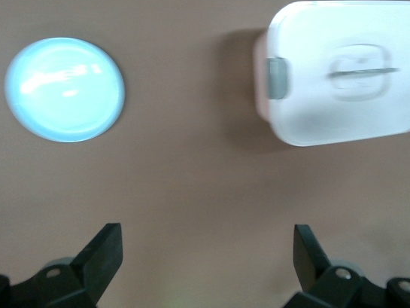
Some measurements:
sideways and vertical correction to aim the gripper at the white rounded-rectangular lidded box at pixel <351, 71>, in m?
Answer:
Right: 0.226 meters and up: 0.134 meters.
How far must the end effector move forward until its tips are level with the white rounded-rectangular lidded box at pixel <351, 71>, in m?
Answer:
About 0.349 meters.
